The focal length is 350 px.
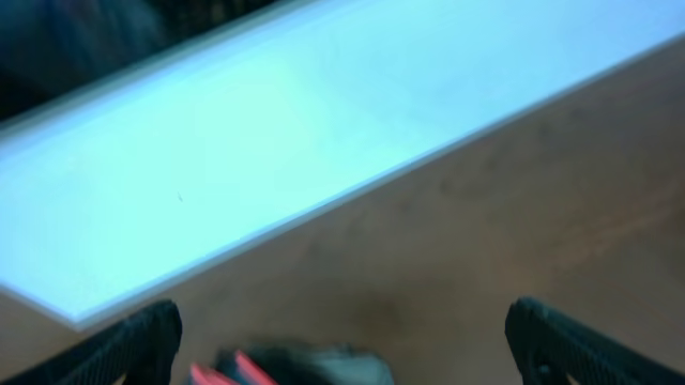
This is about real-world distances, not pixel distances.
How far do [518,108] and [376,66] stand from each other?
37.3 cm

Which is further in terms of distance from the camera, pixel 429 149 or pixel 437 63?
pixel 429 149

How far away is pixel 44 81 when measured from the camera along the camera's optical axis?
19.06 inches

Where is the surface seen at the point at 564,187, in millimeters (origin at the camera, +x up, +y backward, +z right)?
(9, -607, 387)

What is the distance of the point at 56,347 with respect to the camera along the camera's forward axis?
687mm

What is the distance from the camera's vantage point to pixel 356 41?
55.6 centimetres

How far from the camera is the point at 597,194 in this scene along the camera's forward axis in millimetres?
580

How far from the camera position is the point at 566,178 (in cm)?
61.9

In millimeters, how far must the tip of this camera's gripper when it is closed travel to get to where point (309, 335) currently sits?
502

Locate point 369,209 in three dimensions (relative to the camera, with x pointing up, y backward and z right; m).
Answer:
(-0.032, -0.703, 0.051)

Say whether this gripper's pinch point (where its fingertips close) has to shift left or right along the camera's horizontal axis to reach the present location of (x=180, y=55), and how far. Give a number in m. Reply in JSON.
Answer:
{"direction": "left", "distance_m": 0.233}

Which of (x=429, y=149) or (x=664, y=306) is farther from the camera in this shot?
(x=429, y=149)

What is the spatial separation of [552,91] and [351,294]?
629 millimetres

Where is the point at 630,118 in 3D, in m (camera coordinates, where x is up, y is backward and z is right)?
(0.146, -0.671, 0.559)

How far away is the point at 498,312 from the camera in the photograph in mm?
496

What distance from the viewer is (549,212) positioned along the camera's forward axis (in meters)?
0.58

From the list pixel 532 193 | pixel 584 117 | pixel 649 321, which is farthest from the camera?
pixel 584 117

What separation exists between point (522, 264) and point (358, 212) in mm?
310

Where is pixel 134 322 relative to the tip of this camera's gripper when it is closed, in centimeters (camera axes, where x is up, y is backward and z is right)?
(0.5, 1.9, -4.6)

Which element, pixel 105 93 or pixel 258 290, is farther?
pixel 258 290

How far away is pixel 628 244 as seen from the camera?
51.0 centimetres

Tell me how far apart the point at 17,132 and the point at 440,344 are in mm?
671

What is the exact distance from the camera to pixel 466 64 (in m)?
0.65

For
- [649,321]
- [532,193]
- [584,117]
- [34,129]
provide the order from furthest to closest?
1. [584,117]
2. [532,193]
3. [34,129]
4. [649,321]

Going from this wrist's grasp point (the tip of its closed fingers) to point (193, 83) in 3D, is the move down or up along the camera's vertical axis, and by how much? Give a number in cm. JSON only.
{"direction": "up", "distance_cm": 19.7}

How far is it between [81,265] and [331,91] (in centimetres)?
56.0

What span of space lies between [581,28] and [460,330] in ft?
2.12
